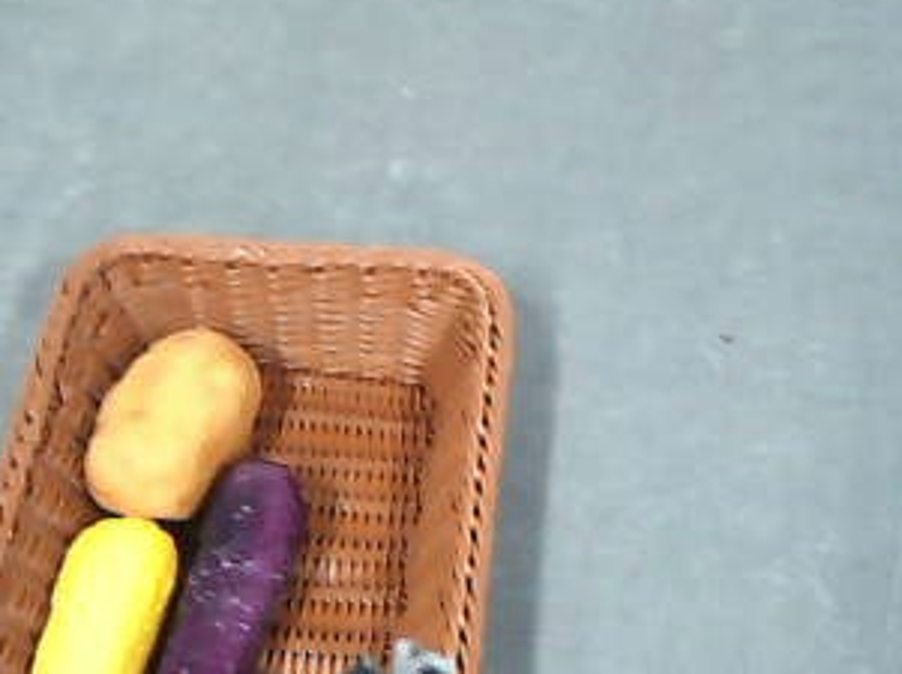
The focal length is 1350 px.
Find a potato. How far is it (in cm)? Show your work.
Position in the image: (181, 411)
Edges: (106, 505), (239, 348)
Size in pixels = sqrt((239 - 106)^2 + (505 - 348)^2) = 206 px
Actual size: about 8.7 cm
Distance = focal length * actual size / size in pixels = 1350 * 8.7 / 206 = 57.0 cm
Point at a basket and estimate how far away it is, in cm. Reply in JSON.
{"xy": [379, 345], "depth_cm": 60.1}
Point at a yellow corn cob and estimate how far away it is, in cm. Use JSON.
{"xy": [121, 567], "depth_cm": 51.1}
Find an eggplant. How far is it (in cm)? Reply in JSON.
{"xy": [253, 516], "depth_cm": 52.6}
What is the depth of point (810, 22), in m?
0.76
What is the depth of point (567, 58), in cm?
74.6
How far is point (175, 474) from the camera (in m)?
0.53
